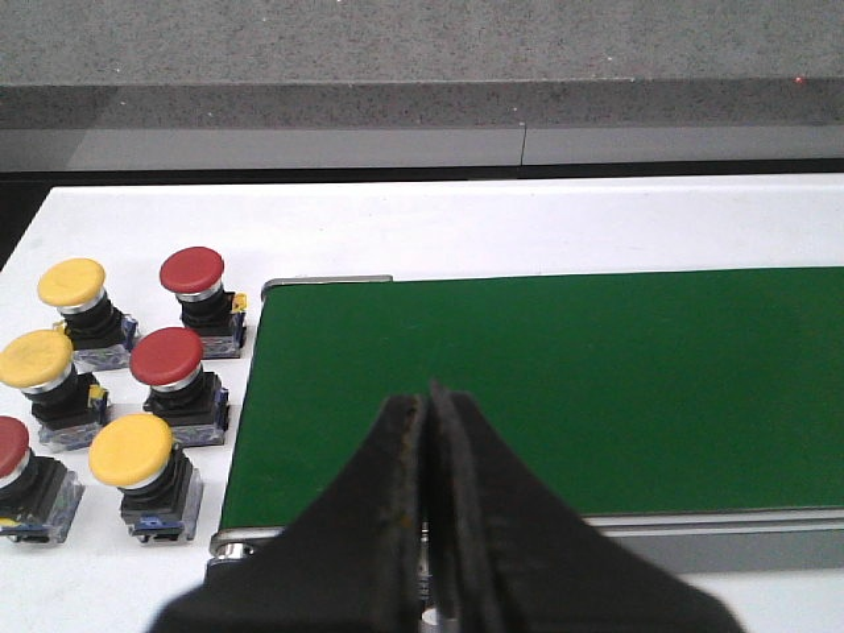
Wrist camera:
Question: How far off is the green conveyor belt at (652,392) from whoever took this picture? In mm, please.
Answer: That's 332 millimeters.

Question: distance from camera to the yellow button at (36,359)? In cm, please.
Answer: I'd say 34.6 centimeters.

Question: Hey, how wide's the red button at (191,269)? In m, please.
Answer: I'd put it at 0.037 meters.

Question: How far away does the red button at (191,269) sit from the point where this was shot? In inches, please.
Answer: It's 15.4 inches away.

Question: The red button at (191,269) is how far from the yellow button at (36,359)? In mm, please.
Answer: It comes to 94 millimeters.

